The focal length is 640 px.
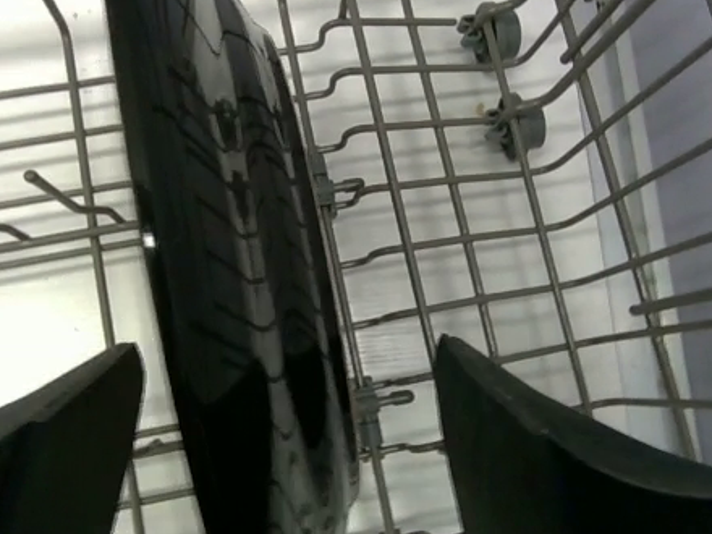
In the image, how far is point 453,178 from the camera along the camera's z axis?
1.123 feet

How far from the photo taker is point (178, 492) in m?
0.301

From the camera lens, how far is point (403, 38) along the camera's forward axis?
0.371m

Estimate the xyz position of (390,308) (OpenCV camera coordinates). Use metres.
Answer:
(0.018, 0.022, 0.341)

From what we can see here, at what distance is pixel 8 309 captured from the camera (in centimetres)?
30.8

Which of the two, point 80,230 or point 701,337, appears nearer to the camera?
point 80,230

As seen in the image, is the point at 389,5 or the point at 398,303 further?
the point at 389,5

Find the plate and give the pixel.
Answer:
[227, 283]

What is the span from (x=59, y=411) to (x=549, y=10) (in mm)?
376

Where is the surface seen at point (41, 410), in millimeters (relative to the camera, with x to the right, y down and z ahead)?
(-50, 23, 97)

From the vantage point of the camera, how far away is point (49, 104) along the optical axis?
1.088 ft

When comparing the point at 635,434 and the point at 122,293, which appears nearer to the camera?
the point at 122,293

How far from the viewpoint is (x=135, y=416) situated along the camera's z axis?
0.141 meters

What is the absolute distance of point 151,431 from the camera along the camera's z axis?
0.974 feet

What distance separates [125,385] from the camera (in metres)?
0.134

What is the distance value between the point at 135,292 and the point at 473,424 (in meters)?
0.239

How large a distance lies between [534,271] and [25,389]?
0.273 meters
